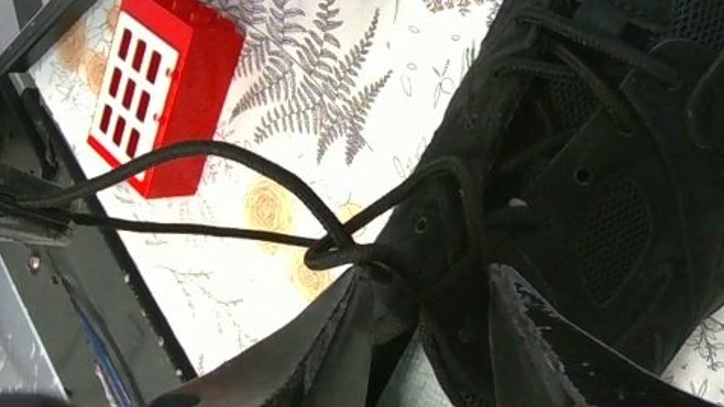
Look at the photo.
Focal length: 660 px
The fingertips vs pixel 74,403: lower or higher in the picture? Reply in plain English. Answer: In the picture, the fingertips appear higher than pixel 74,403.
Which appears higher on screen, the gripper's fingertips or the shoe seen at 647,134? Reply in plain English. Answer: The shoe seen at 647,134 is higher in the photo.
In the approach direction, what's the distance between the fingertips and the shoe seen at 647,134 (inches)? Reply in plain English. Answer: About 1.2in.
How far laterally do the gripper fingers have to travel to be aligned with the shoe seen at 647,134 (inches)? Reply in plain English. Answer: Should be 2.1in to the right.
